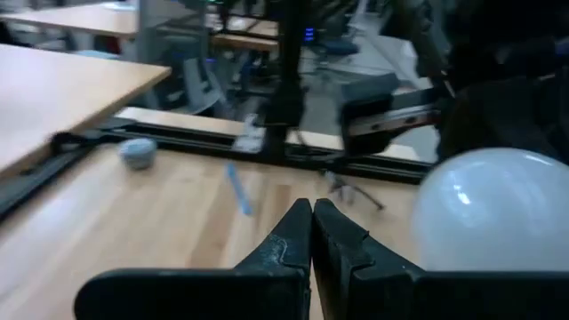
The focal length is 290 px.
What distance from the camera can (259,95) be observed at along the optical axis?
10.008 ft

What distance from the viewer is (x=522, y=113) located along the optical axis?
13.3 cm

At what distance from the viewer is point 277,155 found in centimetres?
61.1

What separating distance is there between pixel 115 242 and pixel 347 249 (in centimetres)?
43.7

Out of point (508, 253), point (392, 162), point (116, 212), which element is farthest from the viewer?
point (392, 162)

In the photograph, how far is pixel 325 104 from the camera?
10.529ft

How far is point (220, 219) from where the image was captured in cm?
47.0

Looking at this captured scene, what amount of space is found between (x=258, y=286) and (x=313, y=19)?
1.729 ft

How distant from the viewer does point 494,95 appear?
0.135 metres

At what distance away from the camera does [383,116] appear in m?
0.166

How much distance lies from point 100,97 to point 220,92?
1.074 metres

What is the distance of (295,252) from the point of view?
65 millimetres

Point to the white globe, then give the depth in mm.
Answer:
(489,209), 104 mm

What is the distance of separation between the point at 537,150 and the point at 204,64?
169.0cm

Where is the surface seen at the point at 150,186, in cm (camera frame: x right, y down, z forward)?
(-24.3, 4.3, 51.5)

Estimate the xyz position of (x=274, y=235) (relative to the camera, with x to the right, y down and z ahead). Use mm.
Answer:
(-3, 19, 74)

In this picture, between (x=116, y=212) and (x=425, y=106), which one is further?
(x=116, y=212)

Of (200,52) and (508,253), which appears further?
(200,52)
